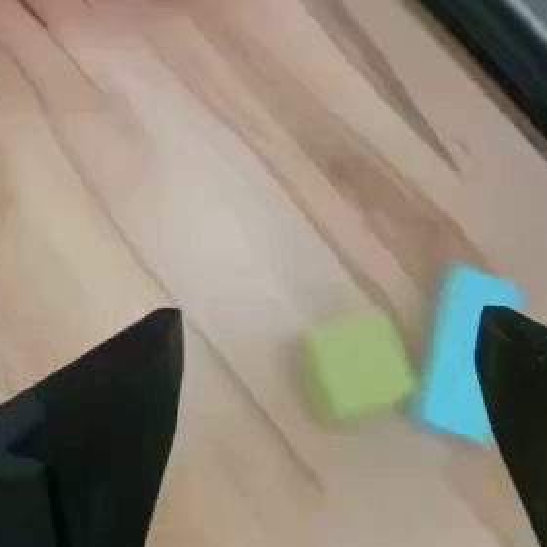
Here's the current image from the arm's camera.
1. Which way do you tap the light blue block at column 449, row 408, left or right in this view, to open the gap between it and the green block at column 357, row 371?
Right.
2. If this photo were printed on thin paper and held up to a light, would the light blue block at column 449, row 408 look to the right or left of the green block at column 357, row 371 when seen from the back?
Left.
